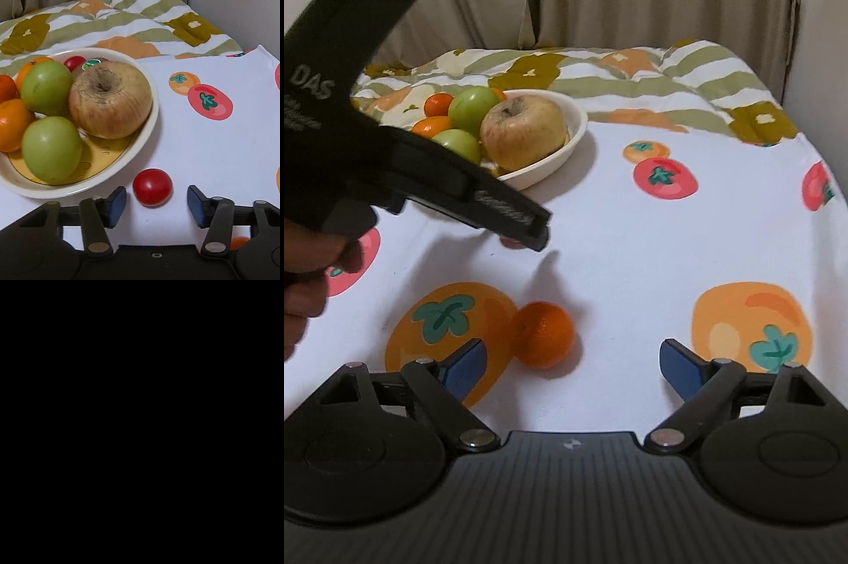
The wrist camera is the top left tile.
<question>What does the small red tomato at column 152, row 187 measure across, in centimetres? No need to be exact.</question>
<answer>I'd say 3 cm.</answer>
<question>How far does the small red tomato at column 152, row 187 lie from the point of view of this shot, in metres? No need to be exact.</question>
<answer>It's about 0.15 m away.</answer>
